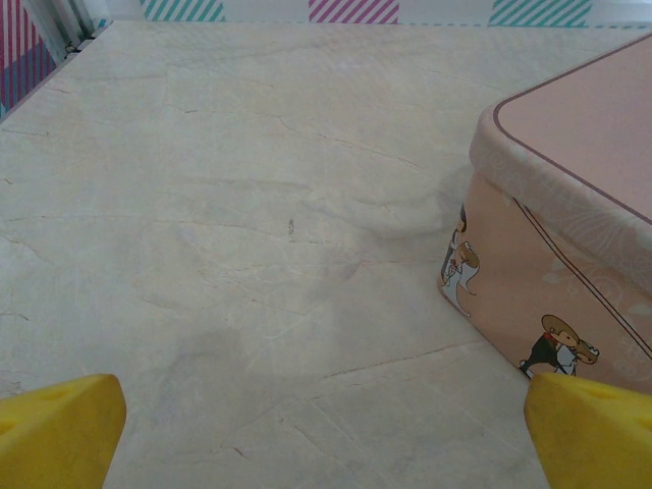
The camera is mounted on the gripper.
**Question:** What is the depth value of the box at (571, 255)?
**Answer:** About 112 millimetres.

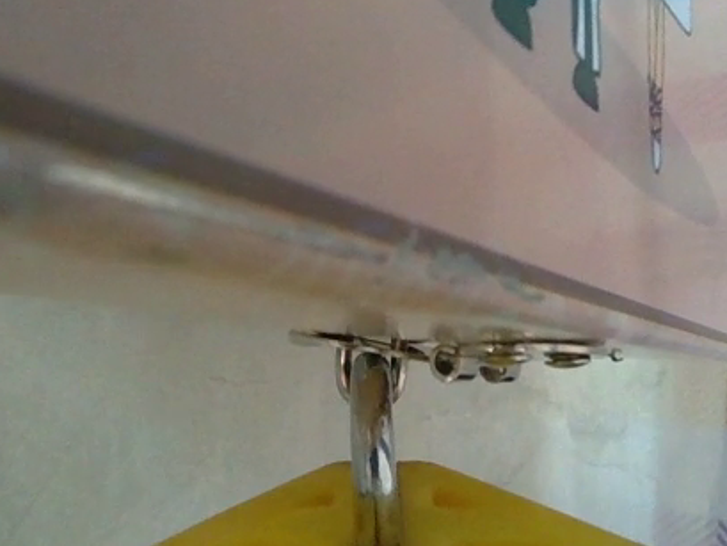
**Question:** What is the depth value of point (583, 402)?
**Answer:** About 317 millimetres.

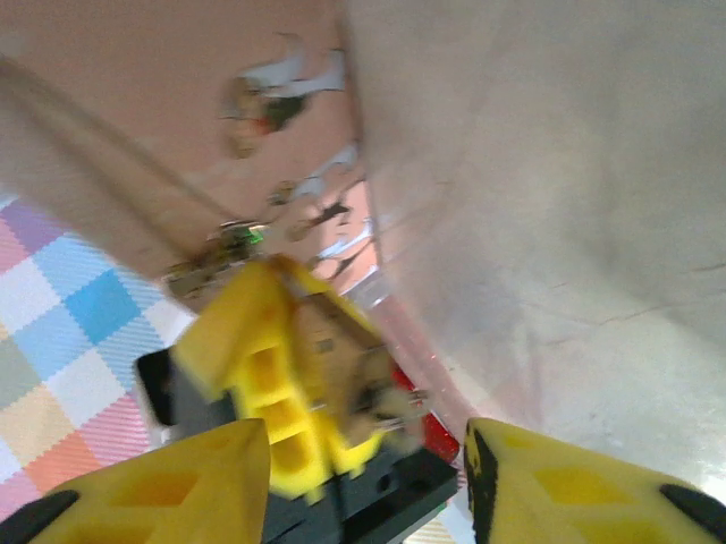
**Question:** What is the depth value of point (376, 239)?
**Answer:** About 228 millimetres.

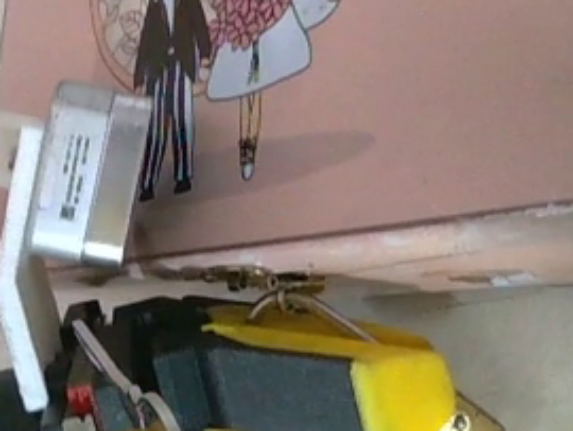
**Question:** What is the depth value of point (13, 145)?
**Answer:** About 203 millimetres.

